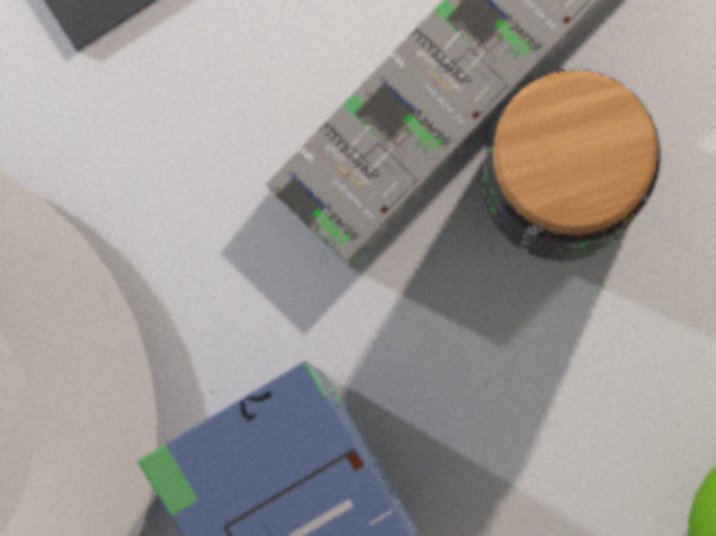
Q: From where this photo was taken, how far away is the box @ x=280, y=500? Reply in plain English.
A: I'd estimate 1.13 meters.
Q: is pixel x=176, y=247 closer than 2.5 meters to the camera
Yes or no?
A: Yes
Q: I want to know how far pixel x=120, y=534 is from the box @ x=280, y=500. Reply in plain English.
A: About 0.20 meters.
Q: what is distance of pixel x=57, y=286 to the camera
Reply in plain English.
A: Maybe 1.32 meters.
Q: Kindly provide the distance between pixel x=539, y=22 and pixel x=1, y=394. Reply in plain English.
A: It comes to 0.26 meters.
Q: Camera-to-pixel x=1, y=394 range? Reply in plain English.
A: Roughly 1.33 meters from the viewpoint.
